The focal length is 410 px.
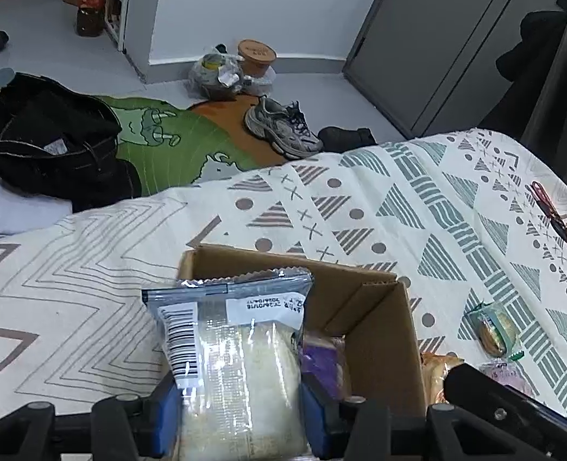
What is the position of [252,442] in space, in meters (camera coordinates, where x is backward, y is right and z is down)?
(-0.116, -0.009, 0.067)

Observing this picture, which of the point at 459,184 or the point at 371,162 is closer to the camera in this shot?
the point at 371,162

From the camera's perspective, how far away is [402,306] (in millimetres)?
275

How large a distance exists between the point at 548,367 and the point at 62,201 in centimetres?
88.1

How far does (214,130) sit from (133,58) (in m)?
0.47

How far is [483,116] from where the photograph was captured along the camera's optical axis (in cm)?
130.4

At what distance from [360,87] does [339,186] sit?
141.7 cm

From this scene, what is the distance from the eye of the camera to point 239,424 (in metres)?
0.12

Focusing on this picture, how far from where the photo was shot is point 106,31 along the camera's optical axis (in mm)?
1427

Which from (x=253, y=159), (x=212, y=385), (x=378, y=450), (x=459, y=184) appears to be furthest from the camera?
(x=253, y=159)

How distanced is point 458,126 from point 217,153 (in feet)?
3.00

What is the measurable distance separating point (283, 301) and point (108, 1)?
163.4cm

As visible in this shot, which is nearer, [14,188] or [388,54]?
[14,188]

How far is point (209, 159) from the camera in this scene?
1.09 metres

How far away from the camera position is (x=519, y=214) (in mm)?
598

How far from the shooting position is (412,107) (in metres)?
1.55

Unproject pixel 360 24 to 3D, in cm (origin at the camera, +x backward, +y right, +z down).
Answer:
(-159.5, 35.1, -91.0)

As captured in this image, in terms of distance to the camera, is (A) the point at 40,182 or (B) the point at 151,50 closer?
(A) the point at 40,182

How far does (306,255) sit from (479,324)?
0.704 feet

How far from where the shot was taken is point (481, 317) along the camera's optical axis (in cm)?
41.0

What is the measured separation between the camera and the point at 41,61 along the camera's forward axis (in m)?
1.21

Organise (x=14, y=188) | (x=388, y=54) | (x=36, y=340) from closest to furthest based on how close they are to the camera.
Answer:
(x=36, y=340) < (x=14, y=188) < (x=388, y=54)

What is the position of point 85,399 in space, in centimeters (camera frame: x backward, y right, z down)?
(-23.8, -13.7, 11.5)
